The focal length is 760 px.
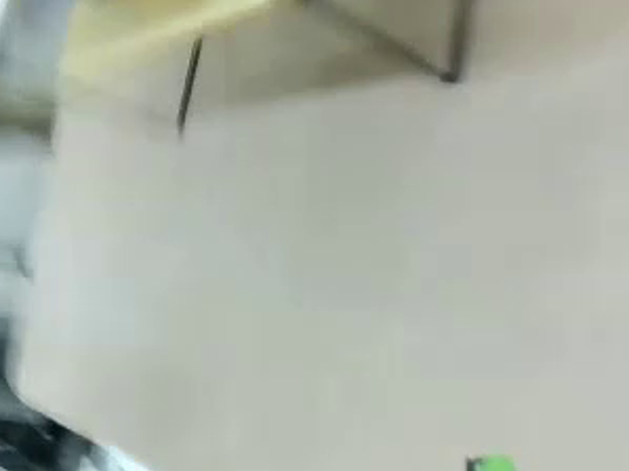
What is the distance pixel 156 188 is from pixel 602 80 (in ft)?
1.841

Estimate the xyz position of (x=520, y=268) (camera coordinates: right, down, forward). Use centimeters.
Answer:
(13.7, 2.1, 49.0)

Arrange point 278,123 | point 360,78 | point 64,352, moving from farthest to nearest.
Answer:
point 64,352 > point 278,123 > point 360,78

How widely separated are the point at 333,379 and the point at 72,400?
495mm

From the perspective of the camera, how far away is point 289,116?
71.8 centimetres

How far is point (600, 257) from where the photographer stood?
446mm

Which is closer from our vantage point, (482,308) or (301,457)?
(482,308)

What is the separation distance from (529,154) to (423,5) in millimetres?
184

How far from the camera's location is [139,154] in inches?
36.96

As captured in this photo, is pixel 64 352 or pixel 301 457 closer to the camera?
pixel 301 457

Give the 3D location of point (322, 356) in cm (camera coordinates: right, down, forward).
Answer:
(0.8, 9.8, 61.2)

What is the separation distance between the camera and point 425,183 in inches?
22.42

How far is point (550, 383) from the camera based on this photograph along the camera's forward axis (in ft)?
1.484

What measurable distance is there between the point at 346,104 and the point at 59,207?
621mm

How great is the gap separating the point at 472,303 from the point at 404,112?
0.575 ft

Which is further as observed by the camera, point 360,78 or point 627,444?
point 360,78

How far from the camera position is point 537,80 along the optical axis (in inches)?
20.11

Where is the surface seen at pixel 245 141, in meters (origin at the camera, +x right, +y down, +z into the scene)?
(-0.070, -0.096, 0.765)

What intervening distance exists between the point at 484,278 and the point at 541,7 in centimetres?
20.2

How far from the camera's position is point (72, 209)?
106.4 centimetres

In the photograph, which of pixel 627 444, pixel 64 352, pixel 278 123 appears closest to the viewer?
pixel 627 444

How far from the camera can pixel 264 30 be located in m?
0.786

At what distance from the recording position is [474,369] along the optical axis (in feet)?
1.634
